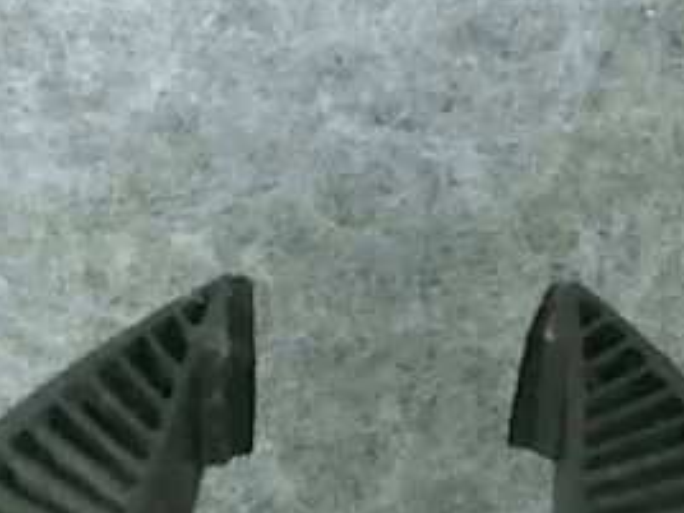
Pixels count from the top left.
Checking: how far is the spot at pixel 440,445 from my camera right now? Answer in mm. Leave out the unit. 139
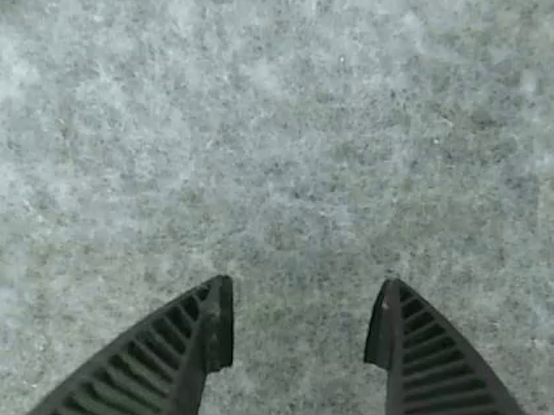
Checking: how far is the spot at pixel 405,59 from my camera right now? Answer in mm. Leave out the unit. 141
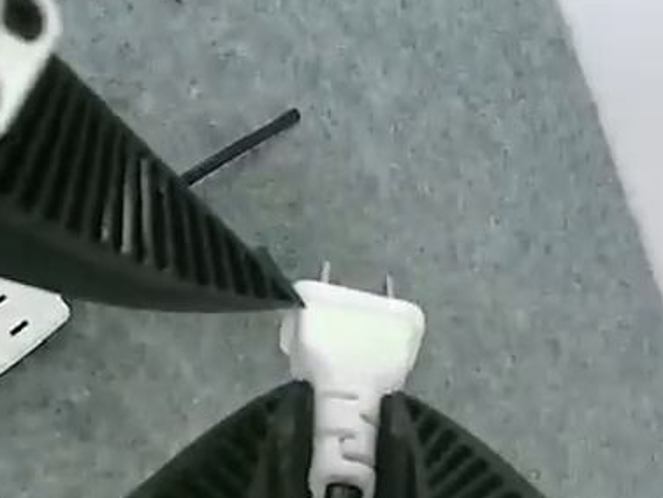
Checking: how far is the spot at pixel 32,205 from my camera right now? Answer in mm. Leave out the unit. 109
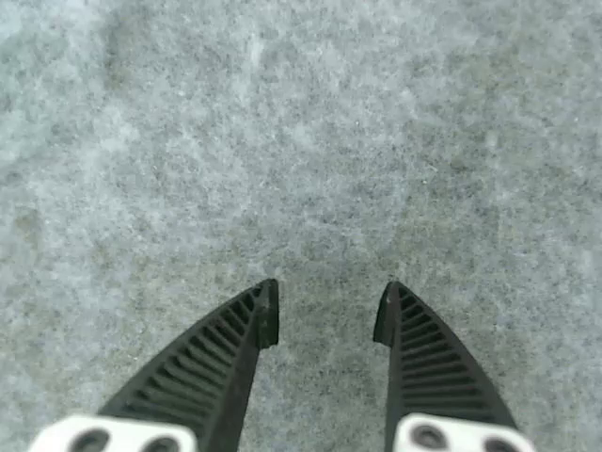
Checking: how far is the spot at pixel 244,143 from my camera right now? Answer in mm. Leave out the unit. 141
